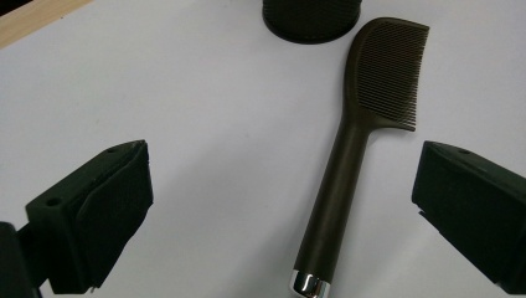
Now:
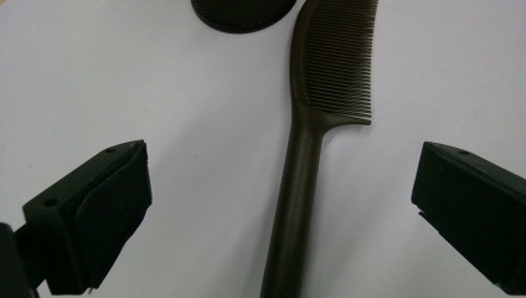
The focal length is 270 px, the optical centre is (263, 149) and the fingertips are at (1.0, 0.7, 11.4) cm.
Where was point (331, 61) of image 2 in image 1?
[383, 75]
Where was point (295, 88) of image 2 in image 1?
[348, 91]
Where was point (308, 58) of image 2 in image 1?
[362, 69]
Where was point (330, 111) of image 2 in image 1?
[378, 113]
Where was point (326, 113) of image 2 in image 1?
[375, 114]
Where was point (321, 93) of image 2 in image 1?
[371, 99]
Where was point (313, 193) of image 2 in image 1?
[354, 187]
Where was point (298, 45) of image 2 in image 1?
[354, 58]
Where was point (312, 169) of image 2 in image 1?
[356, 163]
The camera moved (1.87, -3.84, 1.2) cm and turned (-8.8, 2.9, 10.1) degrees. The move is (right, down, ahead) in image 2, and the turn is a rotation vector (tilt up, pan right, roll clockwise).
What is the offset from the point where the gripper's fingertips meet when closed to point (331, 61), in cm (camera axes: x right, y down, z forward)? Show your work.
Match in image 1: (383, 75)
Lens distortion: small
With the camera's turn undone = (383, 75) rotated by (8.8, -2.9, -10.1) degrees = (355, 10)
Shift in y = 10 − 61 = -51 px
Pixels from centre = 10 − 149 = -139 px
Depth = (focal length × move down − pixels from centre × move ahead) / shift = (270 × (-3.84) − (-139) × 1.2) / (-51) = (-1036.8 − (-166.8)) / (-51) = -870 / (-51) = 17.1 cm
Right of the camera = (x − centre x) × depth / focal length = (331 − 263) × 17.1 / 270 = 4.3 cm
Down from the camera = (y − centre y) × depth / focal length = (61 − 149) × 17.1 / 270 = -5.6 cm
Offset = (right, down, depth) − fingertips = (4.3, -5.6, 17.1) − (1.0, 0.7, 11.4) = (3.3, -6.3, 5.7) cm
If I closed now, would that point be between the fingertips? no
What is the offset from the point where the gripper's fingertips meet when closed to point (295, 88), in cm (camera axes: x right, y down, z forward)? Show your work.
Match in image 1: (348, 91)
Lens distortion: small
With the camera's turn undone = (348, 91) rotated by (8.8, -2.9, -10.1) degrees = (322, 33)
Shift in y = 33 − 88 = -55 px
Pixels from centre = 33 − 149 = -116 px
Depth = (focal length × move down − pixels from centre × move ahead) / shift = (270 × (-3.84) − (-116) × 1.2) / (-55) = (-1036.8 − (-139.2)) / (-55) = -897.6 / (-55) = 16.3 cm
Right of the camera = (x − centre x) × depth / focal length = (295 − 263) × 16.3 / 270 = 1.9 cm
Down from the camera = (y − centre y) × depth / focal length = (88 − 149) × 16.3 / 270 = -3.7 cm
Offset = (right, down, depth) − fingertips = (1.9, -3.7, 16.3) − (1.0, 0.7, 11.4) = (0.9, -4.4, 4.9) cm
If I closed now, would that point be between the fingertips? no
